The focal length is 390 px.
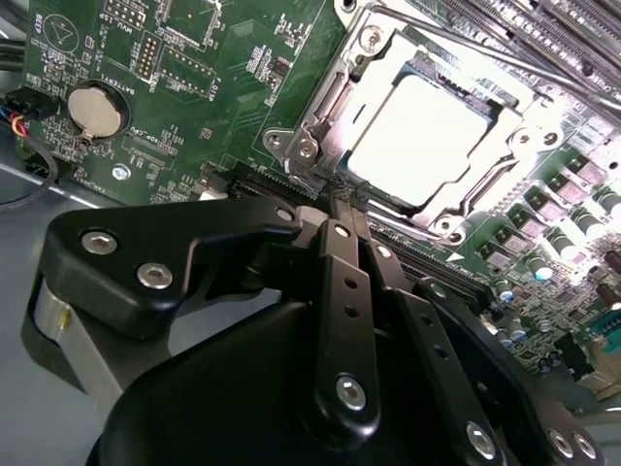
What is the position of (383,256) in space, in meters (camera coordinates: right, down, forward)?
(0.024, 0.008, 0.123)

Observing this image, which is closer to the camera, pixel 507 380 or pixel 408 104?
pixel 507 380

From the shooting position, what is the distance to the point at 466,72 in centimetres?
13.5

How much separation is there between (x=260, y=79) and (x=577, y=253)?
16.5cm

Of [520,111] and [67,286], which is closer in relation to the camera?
[67,286]

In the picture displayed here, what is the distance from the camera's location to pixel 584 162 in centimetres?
15.1

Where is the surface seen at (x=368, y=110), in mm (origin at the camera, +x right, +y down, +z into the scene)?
(22, -44, 141)

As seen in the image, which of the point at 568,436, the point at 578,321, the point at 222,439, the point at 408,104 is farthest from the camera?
the point at 578,321

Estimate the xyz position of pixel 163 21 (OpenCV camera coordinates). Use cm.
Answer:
(-5.1, -7.3, 13.3)

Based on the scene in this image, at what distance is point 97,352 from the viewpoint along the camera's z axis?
0.07 meters

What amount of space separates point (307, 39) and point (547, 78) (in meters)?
0.09

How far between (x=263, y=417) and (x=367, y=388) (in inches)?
0.70

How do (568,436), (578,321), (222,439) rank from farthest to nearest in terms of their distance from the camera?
1. (578,321)
2. (568,436)
3. (222,439)

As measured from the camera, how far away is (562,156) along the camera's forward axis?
15.5 cm

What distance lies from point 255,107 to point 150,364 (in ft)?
0.36

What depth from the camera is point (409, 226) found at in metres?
0.17

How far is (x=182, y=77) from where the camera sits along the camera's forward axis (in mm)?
144

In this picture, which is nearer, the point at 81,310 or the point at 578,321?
the point at 81,310

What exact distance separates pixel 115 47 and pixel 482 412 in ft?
0.52

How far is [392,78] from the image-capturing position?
0.13 metres

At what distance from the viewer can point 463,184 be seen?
0.516ft

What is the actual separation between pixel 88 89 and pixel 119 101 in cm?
1.1

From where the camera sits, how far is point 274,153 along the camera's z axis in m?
0.16
